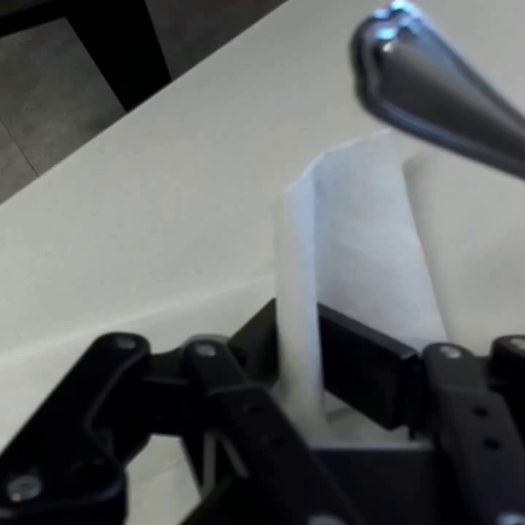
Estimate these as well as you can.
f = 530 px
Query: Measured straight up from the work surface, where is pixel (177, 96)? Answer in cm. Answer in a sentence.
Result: Measured up from the work surface, pixel (177, 96) is at 0.0 centimetres.
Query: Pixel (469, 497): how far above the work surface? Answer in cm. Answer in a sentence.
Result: Measured up from the work surface, pixel (469, 497) is at 10.2 centimetres.
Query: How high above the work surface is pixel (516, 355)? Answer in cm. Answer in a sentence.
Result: Relative to the work surface, the height of pixel (516, 355) is 5.6 centimetres.
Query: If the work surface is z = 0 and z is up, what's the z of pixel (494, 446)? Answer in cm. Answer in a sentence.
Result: Pixel (494, 446) is 9.0 centimetres above the work surface.
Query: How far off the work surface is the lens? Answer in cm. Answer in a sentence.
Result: The lens's height over the work surface is 18.3 centimetres.
